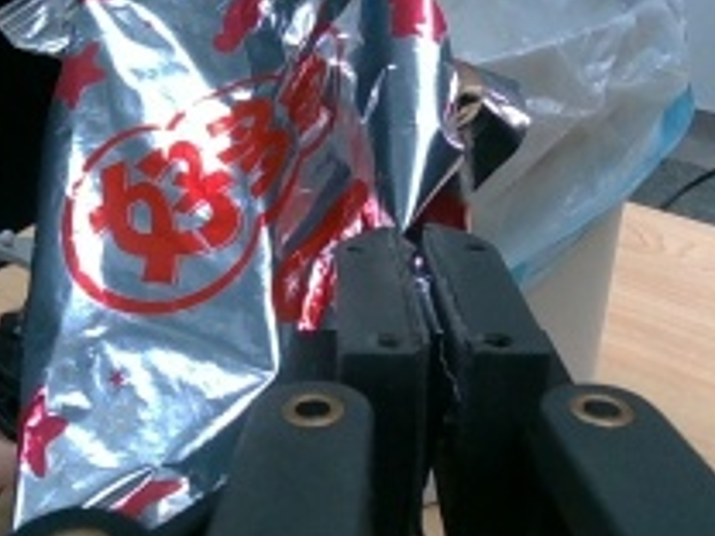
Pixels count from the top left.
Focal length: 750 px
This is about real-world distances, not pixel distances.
Measure pixel (383, 462) to pixel (273, 486), straight line.
Approx. 23 mm.
What depth would a depth sensor at the camera report for pixel (273, 486)?
Approx. 62 mm.
Which would the camera see as farther away: pixel (345, 183) or pixel (383, 462)?
Pixel (345, 183).
Is pixel (53, 448) set back farther from the camera than pixel (262, 231)?
Nope.
Need depth of pixel (218, 49) from the camera.
Approx. 152 mm.
Checking: how far is pixel (197, 73) from my camera right now?
Approx. 149 mm.
How far is pixel (53, 448) away from pixel (197, 73)?
Approx. 77 mm.
